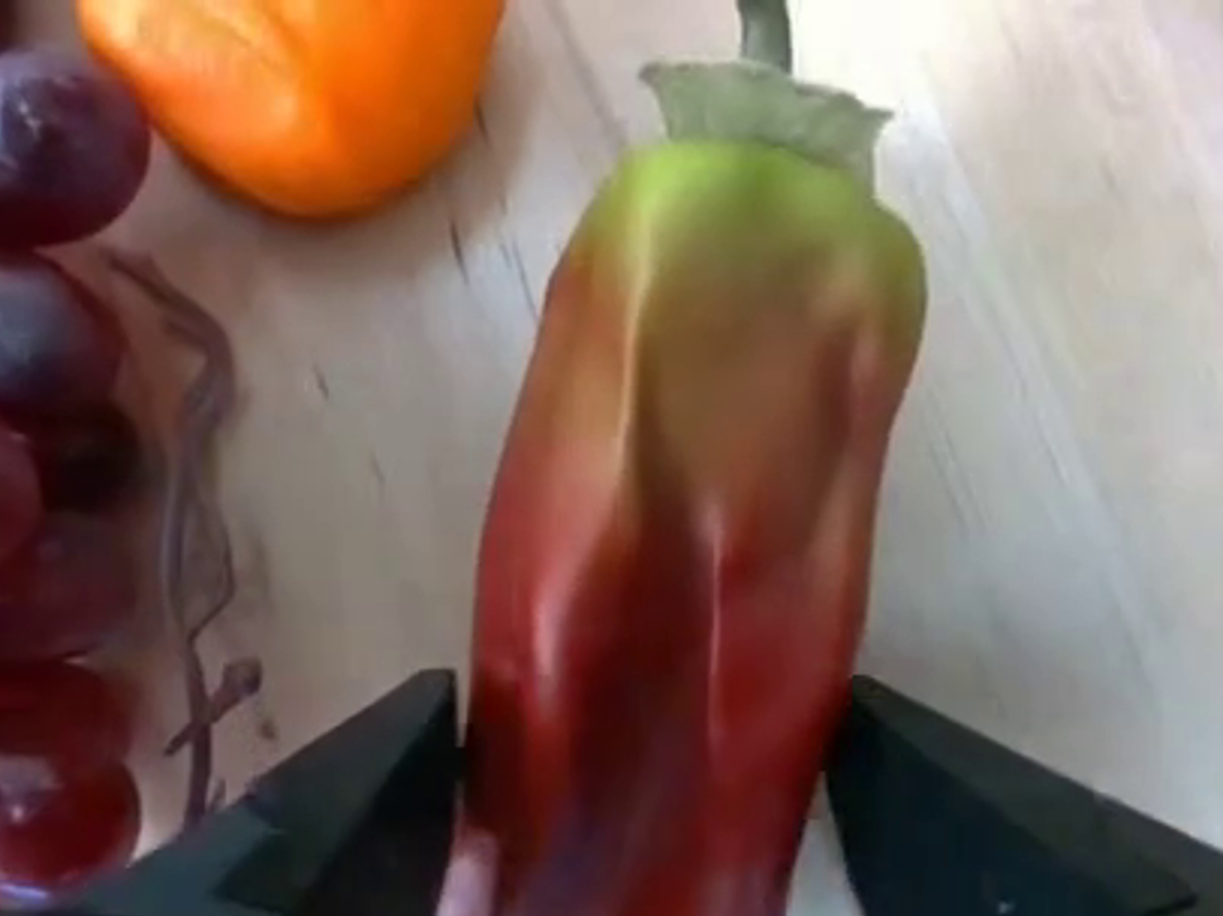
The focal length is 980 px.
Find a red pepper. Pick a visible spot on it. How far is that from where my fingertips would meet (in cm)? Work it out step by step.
Where the fingertips would meet: at (660, 722), depth ≈ 11.0 cm
Red pepper: at (673, 570), depth ≈ 8.2 cm
Ahead = object depth − fingertip depth = 8.2 − 11.0 = -2.8 cm
Right of the fingertips ≈ -0.1 cm
Down from the fingertips ≈ -1.7 cm
Distance = √(ahead² + right² + down²) = √((-2.8)² + (-0.1)² + (-1.7)²) = 3.3 cm
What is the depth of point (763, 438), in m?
0.08
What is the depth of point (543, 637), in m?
0.09
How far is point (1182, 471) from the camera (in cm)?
11.0
